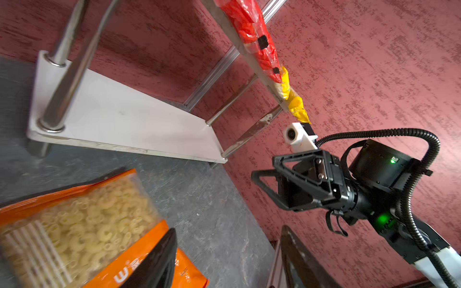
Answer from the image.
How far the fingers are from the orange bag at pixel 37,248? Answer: approx. 0.254 meters
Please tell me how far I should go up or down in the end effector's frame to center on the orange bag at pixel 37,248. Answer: down by 0.102 meters
